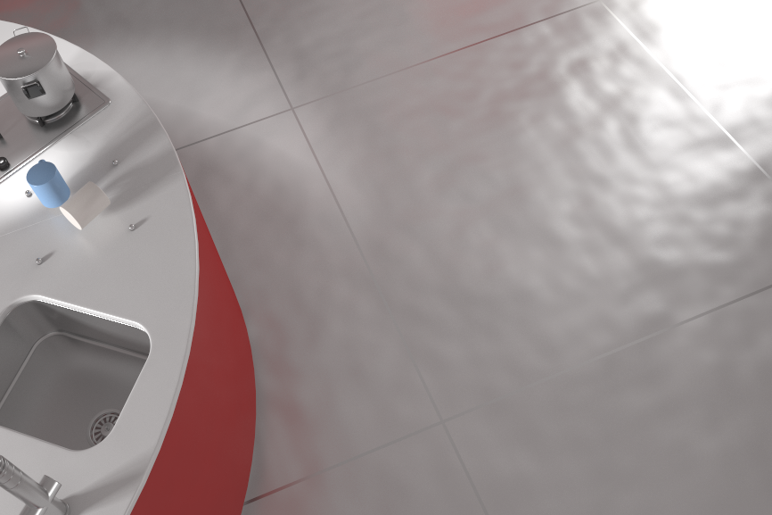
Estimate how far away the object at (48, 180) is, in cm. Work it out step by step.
Endpoints: (35, 164), (60, 205)
True span ≈ 12.8 cm
Span in the image = √((60 - 35)² + (205 - 164)²) = 48 px
Focal length ≈ 790 px
Distance = focal length · true span / span in the image = 790 · 12.8 / 48 = 210.7 cm
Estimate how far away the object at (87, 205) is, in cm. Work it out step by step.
Endpoints: (67, 219), (101, 189)
True span ≈ 11.6 cm
Span in the image = √((101 - 67)² + (219 - 189)²) = 45 px
Distance = focal length · true span / span in the image = 790 · 11.6 / 45 = 203.6 cm
